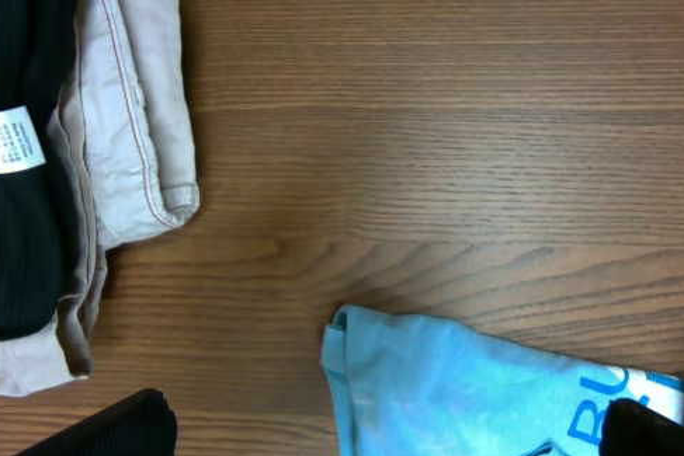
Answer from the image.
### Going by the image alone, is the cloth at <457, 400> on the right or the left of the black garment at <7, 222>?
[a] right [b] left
a

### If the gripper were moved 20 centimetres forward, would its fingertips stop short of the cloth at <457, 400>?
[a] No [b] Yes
a

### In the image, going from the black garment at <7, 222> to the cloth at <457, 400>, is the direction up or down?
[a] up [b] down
b

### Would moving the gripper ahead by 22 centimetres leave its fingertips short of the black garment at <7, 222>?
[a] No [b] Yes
a

